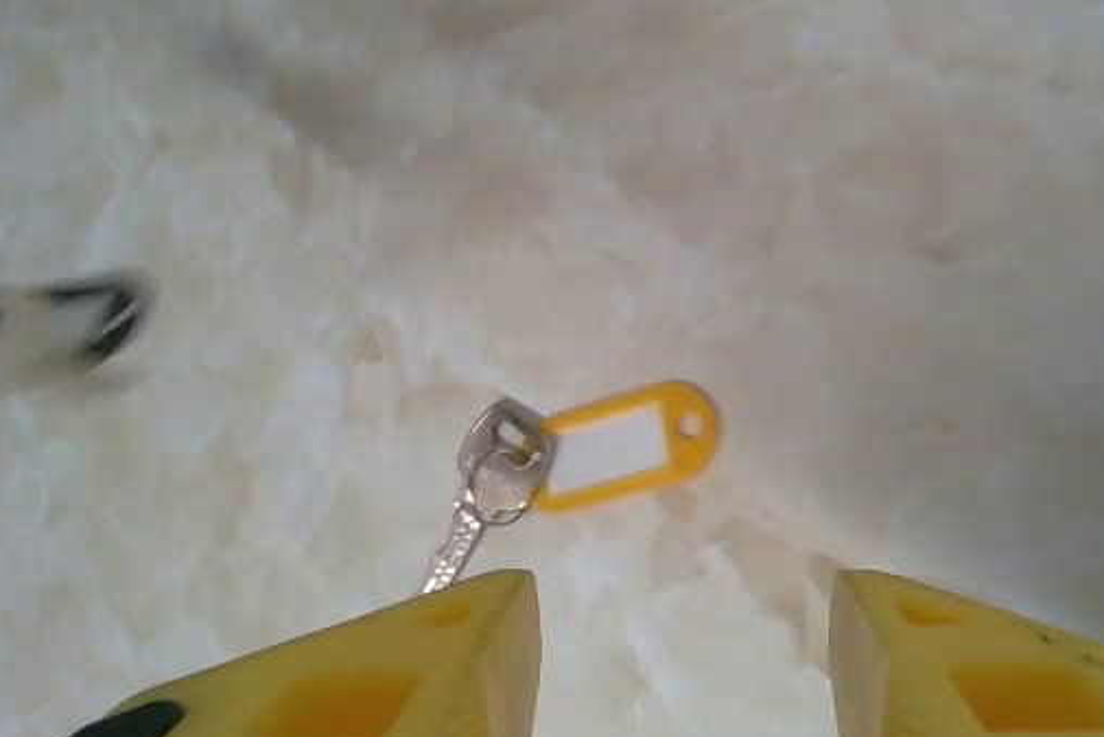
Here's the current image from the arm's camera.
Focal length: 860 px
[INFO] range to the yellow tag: 192 millimeters
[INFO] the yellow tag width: 22 millimeters
